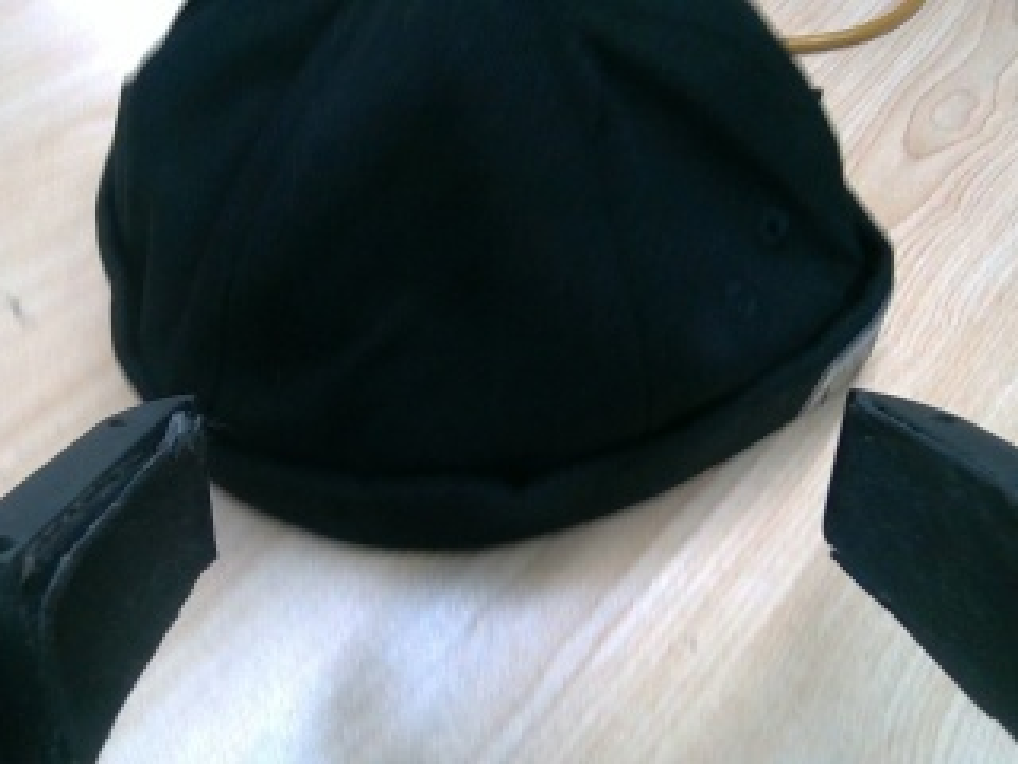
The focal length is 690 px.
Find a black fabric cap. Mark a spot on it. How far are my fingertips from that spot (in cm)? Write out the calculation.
Where the fingertips would meet: at (504, 428), depth ≈ 11.4 cm
Black fabric cap: at (494, 246), depth ≈ 12.5 cm
Forward = object depth − fingertip depth = 12.5 − 11.4 = 1.1 cm
Right of the fingertips ≈ -0.1 cm
Down from the fingertips ≈ -3.2 cm
Straight-line distance = √(forward² + right² + down²) = √(1.1² + (-0.1)² + (-3.2)²) = 3.4 cm
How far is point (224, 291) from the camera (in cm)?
13.6
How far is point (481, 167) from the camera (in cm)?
12.0
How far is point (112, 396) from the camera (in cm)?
19.2
